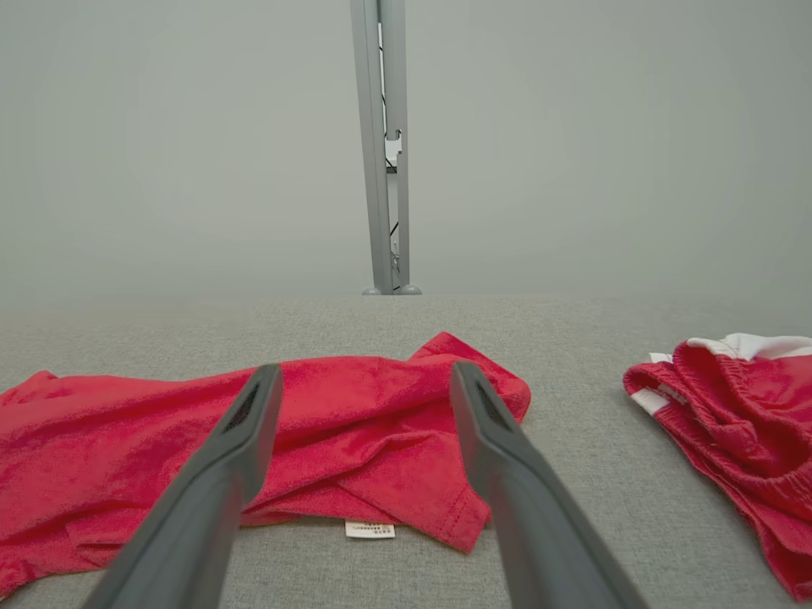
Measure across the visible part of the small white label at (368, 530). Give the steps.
True size ≈ 2.6 cm
Endpoints: (344, 529), (395, 533)
Size in pixels = √((395 - 344)² + (533 - 529)²) = 51 px
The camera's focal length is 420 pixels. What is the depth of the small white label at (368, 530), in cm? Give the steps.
Depth = focal length · true size / size in pixels = 420 · 2.6 / 51 = 21.4 cm
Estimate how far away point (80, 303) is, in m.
0.876
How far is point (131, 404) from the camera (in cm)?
24.2
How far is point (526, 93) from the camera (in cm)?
58.8
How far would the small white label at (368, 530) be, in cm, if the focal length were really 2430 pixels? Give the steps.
Depth = focal length · true size / size in pixels = 2430 · 2.6 / 51 = 123.9 cm
